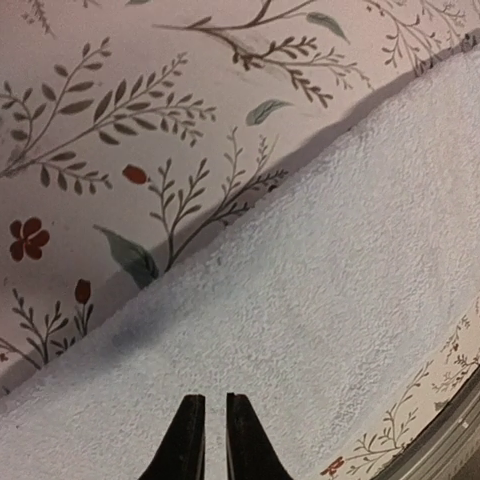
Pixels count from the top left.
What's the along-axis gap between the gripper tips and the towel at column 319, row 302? About 2.6 inches
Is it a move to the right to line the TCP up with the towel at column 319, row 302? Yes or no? Yes
